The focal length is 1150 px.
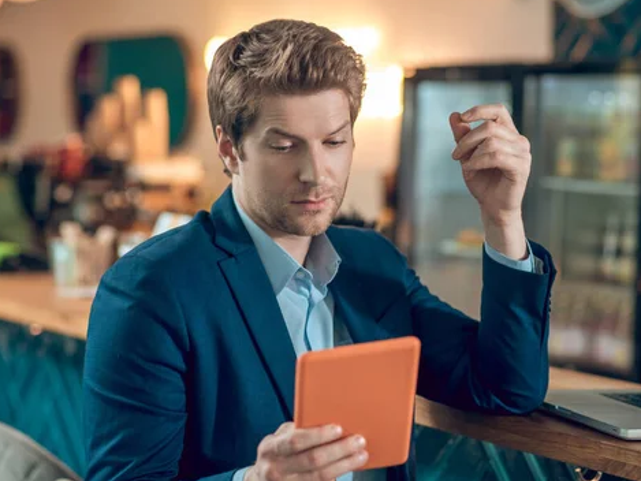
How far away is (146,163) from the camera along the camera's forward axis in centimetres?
725

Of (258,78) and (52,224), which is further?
(52,224)

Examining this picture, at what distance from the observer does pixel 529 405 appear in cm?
181

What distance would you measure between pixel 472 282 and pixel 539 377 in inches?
150

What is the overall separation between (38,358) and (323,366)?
2.34m

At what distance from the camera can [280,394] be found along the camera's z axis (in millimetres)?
1712

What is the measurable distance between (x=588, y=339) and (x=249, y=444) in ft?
12.6

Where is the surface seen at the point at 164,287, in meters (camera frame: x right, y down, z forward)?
(-0.22, 0.07, 1.66)

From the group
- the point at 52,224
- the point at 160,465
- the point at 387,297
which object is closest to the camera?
the point at 160,465

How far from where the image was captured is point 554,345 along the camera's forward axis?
211 inches

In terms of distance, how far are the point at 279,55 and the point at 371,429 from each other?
22.7 inches

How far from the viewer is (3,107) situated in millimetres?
10580

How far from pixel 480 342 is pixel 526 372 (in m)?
0.09

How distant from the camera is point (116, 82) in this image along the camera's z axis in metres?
8.68

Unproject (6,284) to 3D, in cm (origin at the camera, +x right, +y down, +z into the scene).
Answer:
(-98, 14, 361)

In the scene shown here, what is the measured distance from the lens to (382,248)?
203 cm

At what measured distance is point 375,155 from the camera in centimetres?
670

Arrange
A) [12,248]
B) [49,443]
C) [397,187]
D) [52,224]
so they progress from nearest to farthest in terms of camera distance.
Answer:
[49,443] < [12,248] < [397,187] < [52,224]

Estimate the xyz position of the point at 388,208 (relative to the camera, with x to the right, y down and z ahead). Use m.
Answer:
(0.36, -0.17, 6.14)

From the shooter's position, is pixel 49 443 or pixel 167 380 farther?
pixel 49 443

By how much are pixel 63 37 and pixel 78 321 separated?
23.7 feet

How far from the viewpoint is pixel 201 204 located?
691 centimetres

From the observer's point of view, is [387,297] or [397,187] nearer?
[387,297]
